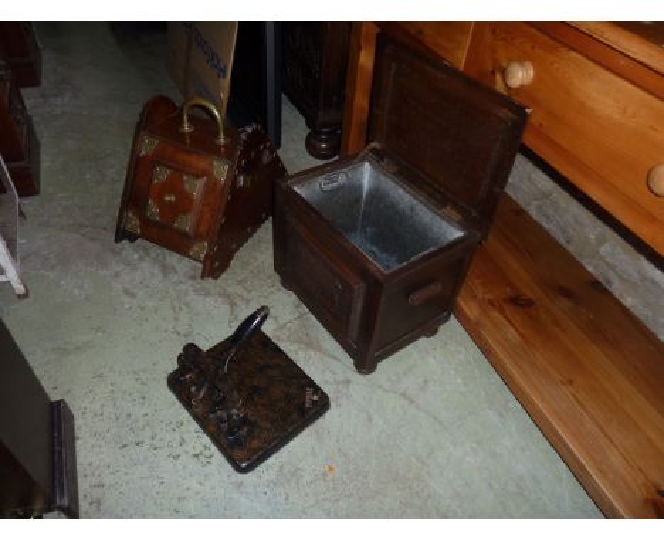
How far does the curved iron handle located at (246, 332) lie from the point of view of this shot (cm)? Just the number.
164
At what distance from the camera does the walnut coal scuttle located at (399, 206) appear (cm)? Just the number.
190
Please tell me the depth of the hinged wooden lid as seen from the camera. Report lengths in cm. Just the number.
177
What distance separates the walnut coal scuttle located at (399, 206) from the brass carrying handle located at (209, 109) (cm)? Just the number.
57
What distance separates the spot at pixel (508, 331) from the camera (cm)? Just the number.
186
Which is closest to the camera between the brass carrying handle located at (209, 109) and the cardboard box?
brass carrying handle
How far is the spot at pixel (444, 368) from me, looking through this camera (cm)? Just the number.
193
